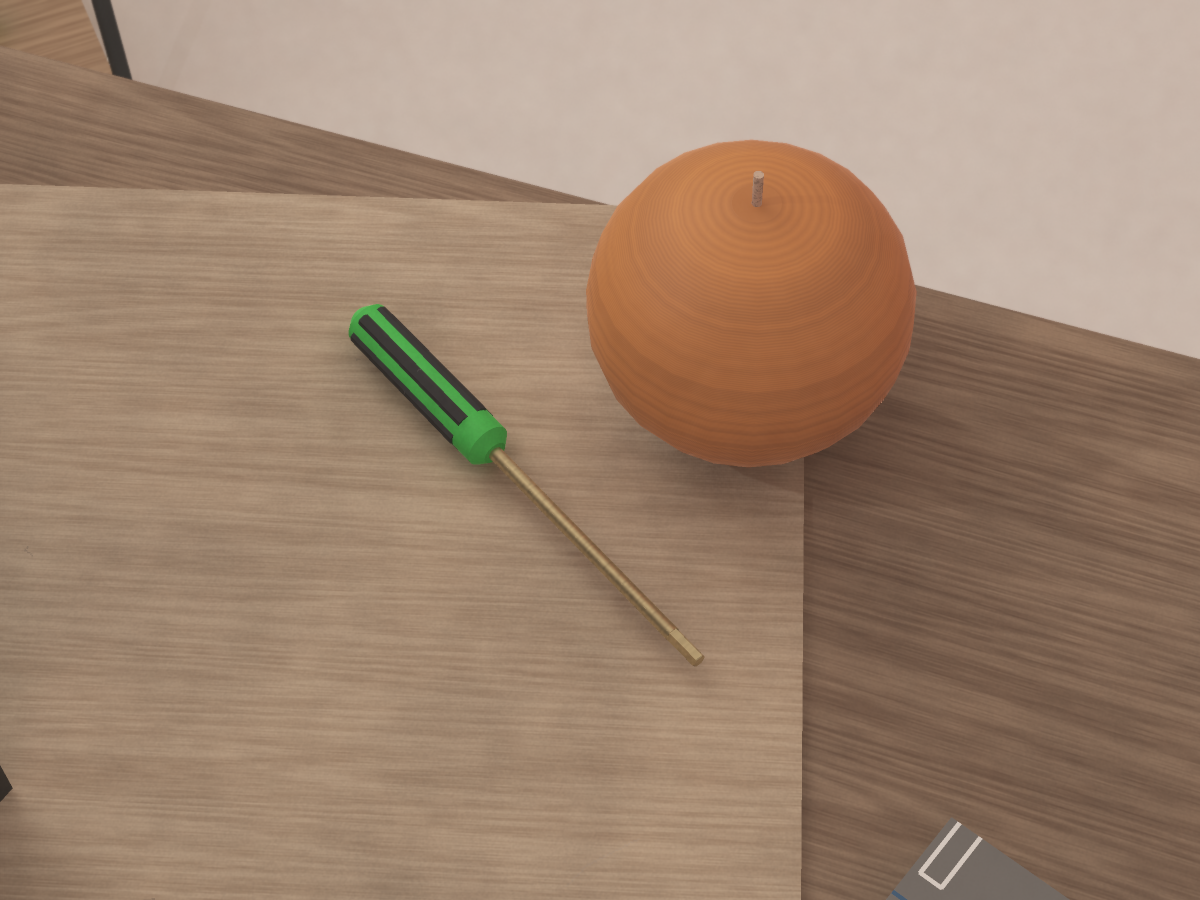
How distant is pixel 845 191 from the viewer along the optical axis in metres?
0.524

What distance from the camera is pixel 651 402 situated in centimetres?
52.6

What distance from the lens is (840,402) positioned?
20.48 inches

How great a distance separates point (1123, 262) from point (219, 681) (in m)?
1.265

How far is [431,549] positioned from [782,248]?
0.122 metres

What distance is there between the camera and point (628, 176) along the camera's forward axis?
1732 mm

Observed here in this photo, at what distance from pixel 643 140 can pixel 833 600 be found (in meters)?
1.246

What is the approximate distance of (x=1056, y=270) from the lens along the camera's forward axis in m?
1.669

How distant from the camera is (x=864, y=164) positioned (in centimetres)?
173.5

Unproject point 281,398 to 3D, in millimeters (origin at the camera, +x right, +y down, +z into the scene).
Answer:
(-87, -14, 580)

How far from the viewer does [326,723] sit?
52.3cm

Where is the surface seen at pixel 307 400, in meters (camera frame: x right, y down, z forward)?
(-0.079, -0.013, 0.579)

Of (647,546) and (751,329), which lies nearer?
(751,329)

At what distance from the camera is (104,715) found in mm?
526

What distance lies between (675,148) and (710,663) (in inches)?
49.39

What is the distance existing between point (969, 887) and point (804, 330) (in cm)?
13.5

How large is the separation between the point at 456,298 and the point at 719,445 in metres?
0.108

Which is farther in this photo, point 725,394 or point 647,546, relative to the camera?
point 647,546

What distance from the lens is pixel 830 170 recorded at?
52.9 centimetres

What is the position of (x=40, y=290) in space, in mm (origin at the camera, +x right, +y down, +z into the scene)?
(-158, -45, 603)
